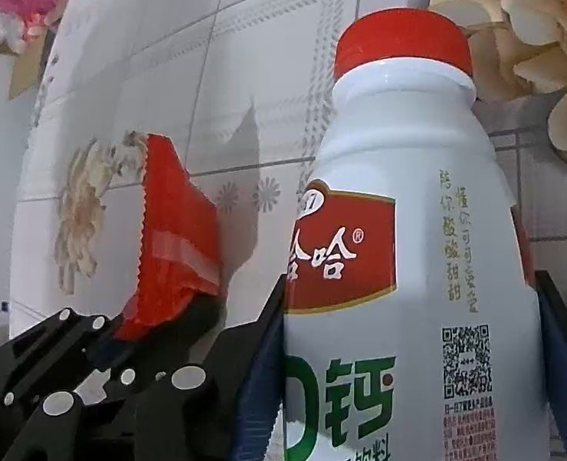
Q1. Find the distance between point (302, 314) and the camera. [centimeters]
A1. 9.7 cm

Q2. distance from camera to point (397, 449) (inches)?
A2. 3.0 in

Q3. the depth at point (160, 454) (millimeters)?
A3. 67 mm

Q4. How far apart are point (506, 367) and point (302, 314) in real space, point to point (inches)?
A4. 1.7 in

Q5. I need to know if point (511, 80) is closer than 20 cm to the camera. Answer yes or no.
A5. Yes

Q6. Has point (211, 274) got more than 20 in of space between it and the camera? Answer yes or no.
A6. No

